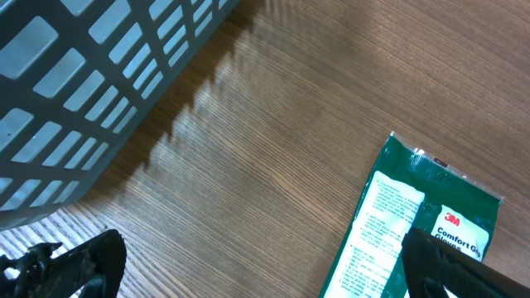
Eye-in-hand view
- fingers to the dark green package at (420, 194) how far
Roughly is fine.
- Around 23 centimetres to the dark green package at (420, 194).
